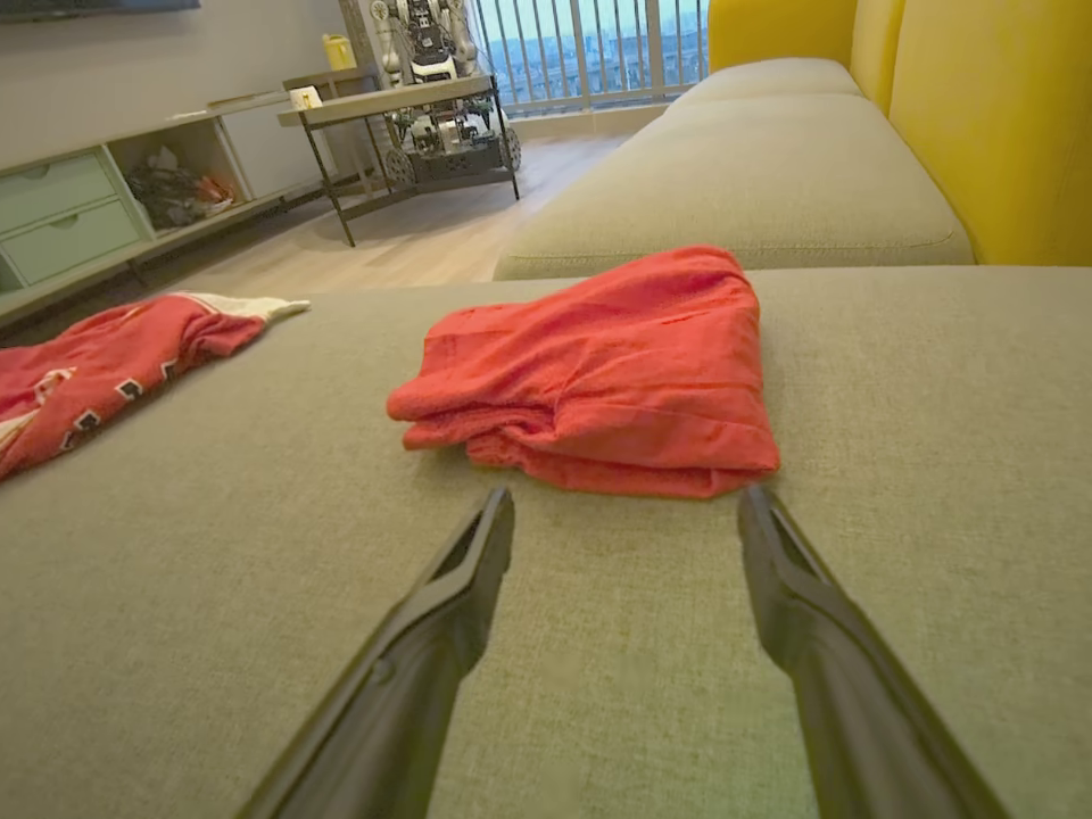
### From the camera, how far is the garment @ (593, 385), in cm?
22.1 cm from the camera.

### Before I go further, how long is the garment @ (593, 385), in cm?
16.9 cm or so.

